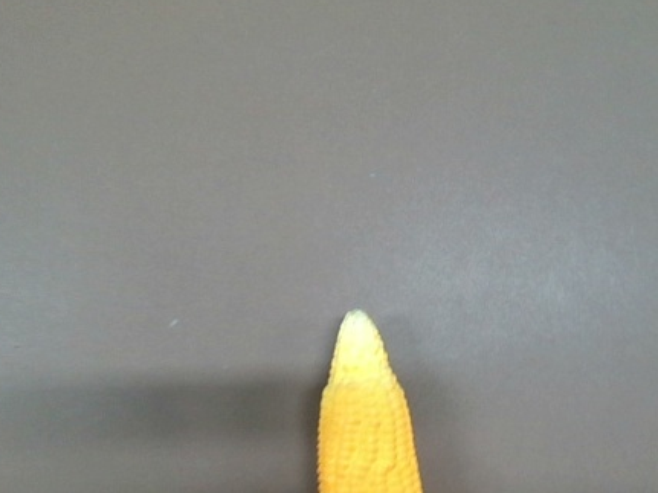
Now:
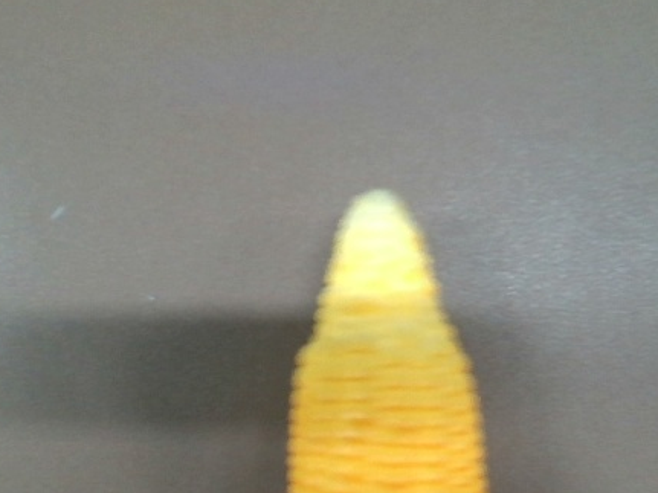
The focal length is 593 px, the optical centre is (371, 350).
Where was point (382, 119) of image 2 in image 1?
[352, 265]
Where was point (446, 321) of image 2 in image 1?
[392, 372]
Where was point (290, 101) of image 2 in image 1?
[302, 257]
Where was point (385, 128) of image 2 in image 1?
[354, 270]
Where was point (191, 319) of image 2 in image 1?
[250, 377]
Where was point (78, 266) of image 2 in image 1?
[186, 350]
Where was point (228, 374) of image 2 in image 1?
[272, 407]
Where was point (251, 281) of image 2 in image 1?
[283, 355]
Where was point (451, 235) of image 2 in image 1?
[392, 325]
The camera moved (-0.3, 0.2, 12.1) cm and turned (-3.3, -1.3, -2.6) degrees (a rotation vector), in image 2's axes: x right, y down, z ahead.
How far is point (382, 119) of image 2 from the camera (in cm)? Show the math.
Same point in image 1: (352, 265)
Lens distortion: small
Corrected for the turn = (352, 265) rotated by (3.3, 1.3, 2.6) degrees = (370, 229)
Disparity in y = 229 - 119 = 110 px
Pixels from centre = 229 - 350 = -121 px
Depth = (focal length * move down - pixels from centre * move ahead) / disparity = (593 * 0.2 - (-121) * 12.1) / 110 = (118.6 - (-1464.1)) / 110 = 1582.7 / 110 = 14.4 cm
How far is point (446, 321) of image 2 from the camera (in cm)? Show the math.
Same point in image 1: (392, 372)
Lens distortion: small
Corrected for the turn = (392, 372) rotated by (3.3, 1.3, 2.6) degrees = (405, 339)
Disparity in x = 405 - 446 = -41 px
Pixels from centre = 405 - 371 = 34 px
Depth = (focal length * move right - pixels from centre * move ahead) / disparity = (593 * (-0.3) - 34 * 12.1) / (-41) = (-177.9 - 411.4) / (-41) = -589.3 / (-41) = 14.4 cm
